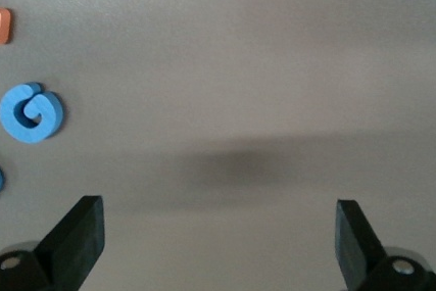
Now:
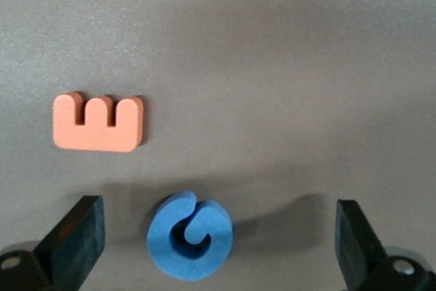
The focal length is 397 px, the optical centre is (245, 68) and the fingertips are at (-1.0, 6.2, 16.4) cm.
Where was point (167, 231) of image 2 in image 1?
[13, 105]
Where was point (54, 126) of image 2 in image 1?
out of view
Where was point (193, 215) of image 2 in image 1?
[31, 98]
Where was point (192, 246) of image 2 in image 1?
[28, 119]
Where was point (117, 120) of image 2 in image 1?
out of view
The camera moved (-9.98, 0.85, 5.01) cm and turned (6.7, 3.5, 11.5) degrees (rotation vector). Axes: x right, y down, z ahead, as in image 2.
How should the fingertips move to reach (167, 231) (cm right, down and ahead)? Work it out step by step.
Match in image 1: (13, 105)
Lens distortion: small
With the camera's turn undone = (13, 105) rotated by (-6.7, -3.5, -11.5) degrees = (-9, 206)
Parallax in x = -9 - 167 = -176 px
Pixels from centre = -9 - 245 = -254 px
Depth = (focal length * move right - pixels from centre * move ahead) / parallax = (397 * (-9.98) - (-254) * 5.01) / (-176) = (-3962.06 - (-1272.54)) / (-176) = -2689.52 / (-176) = 15.3 cm
Right of the camera = (x - centre x) * depth / focal length = (167 - 245) * 15.3 / 397 = -3.0 cm
Down from the camera = (y - centre y) * depth / focal length = (231 - 68) * 15.3 / 397 = 6.3 cm
From the fingertips = (right, down, depth) - fingertips = (-3.0, 6.3, 15.3) - (-1.0, 6.2, 16.4) = (-2.0, 0.1, -1.1) cm
Would the fingertips close on that exact spot? yes
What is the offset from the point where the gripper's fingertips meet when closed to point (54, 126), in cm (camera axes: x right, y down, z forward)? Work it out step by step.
Match in image 1: out of view, so can't triangulate
Depth ≈ 14.6 cm
Right of the camera = (x - centre x) * depth / focal length = (54 - 245) * 14.6 / 397 = -7.0 cm
Down from the camera = (y - centre y) * depth / focal length = (126 - 68) * 14.6 / 397 = 2.1 cm
From the fingertips = (right, down, depth) - fingertips = (-7.0, 2.1, 14.6) - (-1.0, 6.2, 16.4) = (-6.0, -4.1, -1.8) cm
Would the fingertips close on that exact spot? no
